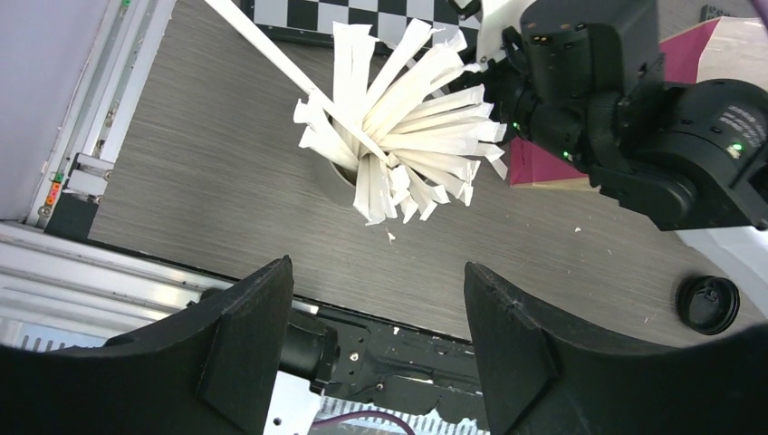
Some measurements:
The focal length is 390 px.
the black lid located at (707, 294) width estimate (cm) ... 9.2
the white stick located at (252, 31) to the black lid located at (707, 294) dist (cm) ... 72.2
